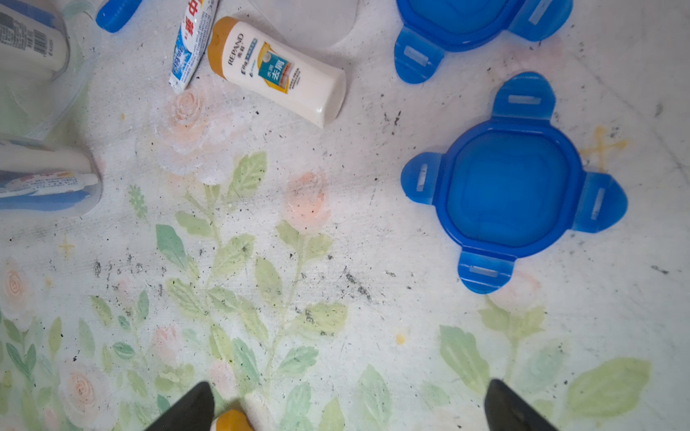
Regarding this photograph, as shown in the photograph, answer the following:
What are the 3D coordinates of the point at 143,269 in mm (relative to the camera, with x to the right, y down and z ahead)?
(-222, 57, 299)

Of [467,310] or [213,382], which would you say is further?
[213,382]

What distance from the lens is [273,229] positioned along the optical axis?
0.803 feet

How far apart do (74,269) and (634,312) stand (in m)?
0.54

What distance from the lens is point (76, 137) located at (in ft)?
1.07

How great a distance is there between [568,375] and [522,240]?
9.1 centimetres

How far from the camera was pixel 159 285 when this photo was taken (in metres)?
0.29

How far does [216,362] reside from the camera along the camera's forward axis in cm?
27.1

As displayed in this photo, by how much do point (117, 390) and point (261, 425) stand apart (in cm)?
20.7

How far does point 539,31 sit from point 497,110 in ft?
0.15

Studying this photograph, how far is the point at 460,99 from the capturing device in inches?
7.67

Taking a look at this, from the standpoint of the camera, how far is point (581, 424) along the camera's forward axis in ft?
0.57

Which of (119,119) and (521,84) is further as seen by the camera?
(119,119)

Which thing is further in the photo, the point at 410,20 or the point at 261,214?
the point at 261,214

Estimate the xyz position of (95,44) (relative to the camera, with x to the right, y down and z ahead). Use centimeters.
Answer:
(-26.8, -17.0, 30.9)

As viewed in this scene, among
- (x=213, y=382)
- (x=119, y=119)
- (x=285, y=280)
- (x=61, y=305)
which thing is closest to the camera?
(x=285, y=280)

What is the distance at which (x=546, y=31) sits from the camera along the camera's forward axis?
0.561ft

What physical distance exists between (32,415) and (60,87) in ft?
1.44

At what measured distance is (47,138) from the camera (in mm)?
343

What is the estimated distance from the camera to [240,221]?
25.6 centimetres

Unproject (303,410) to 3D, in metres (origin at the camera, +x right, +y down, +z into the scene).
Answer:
(-0.038, 0.168, 0.241)

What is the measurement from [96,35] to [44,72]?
0.247 ft

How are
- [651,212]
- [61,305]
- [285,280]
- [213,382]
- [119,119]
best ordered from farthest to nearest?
[61,305]
[119,119]
[213,382]
[285,280]
[651,212]
